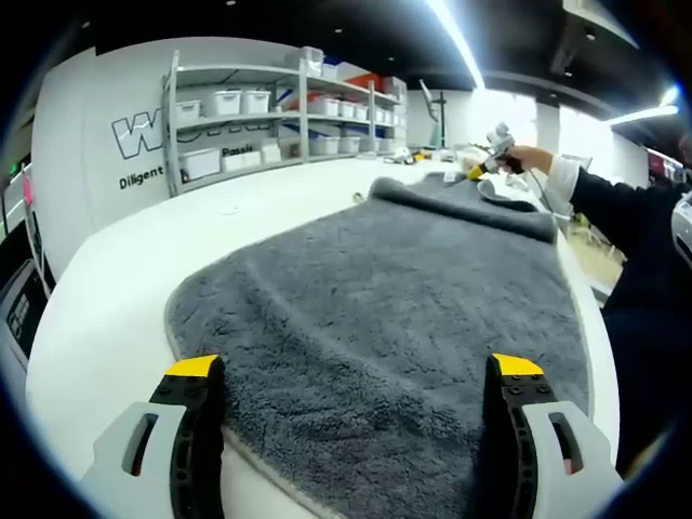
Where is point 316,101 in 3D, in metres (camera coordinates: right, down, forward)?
(-0.484, -2.222, 2.635)

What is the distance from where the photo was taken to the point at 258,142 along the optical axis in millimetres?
2546

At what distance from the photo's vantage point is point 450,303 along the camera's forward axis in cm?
15.4

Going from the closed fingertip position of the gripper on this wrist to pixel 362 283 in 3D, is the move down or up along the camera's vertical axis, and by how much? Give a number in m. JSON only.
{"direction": "up", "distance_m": 0.032}

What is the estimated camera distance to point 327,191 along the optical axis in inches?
19.63

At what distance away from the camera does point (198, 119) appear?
1379 millimetres

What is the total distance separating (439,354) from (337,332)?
62mm

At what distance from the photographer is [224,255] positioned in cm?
23.1

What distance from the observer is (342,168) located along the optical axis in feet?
3.109

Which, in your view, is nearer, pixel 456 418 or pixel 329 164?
pixel 456 418

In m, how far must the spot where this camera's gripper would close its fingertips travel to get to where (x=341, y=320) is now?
0.023

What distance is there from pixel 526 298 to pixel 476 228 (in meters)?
0.160

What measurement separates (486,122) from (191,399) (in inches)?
256.53

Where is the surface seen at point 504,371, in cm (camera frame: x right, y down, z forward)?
(7.3, 5.3, 8.1)

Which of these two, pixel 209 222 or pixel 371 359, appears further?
pixel 209 222

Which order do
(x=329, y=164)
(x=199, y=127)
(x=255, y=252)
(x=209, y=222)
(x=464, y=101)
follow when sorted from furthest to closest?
(x=464, y=101) → (x=199, y=127) → (x=329, y=164) → (x=209, y=222) → (x=255, y=252)

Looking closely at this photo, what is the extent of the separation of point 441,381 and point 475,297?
3.27 inches

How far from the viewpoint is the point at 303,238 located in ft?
0.852

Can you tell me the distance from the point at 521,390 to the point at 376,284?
0.130 m

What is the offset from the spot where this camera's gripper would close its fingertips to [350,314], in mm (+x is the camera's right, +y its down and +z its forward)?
(3, -15, 25)

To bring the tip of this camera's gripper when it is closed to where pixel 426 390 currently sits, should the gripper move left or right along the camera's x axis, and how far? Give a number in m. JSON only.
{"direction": "right", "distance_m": 0.039}

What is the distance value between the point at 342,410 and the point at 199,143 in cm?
285.0

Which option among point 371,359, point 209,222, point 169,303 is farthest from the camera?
point 209,222

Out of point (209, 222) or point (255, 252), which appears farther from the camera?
point (209, 222)

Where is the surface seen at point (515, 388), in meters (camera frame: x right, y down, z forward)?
(0.070, 0.055, 0.067)

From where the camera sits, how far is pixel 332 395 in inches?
3.74

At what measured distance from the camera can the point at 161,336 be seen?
0.120 m
